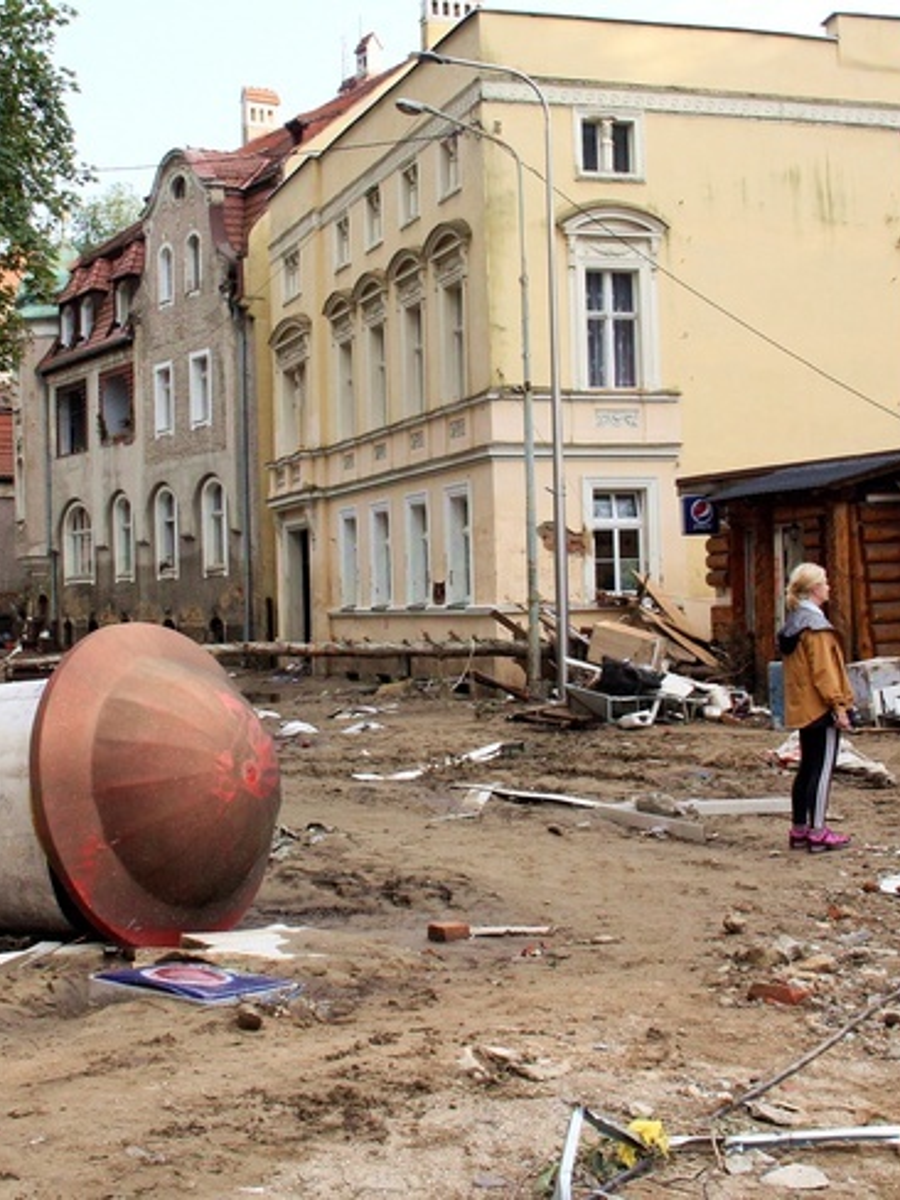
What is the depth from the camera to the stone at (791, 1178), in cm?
446.1
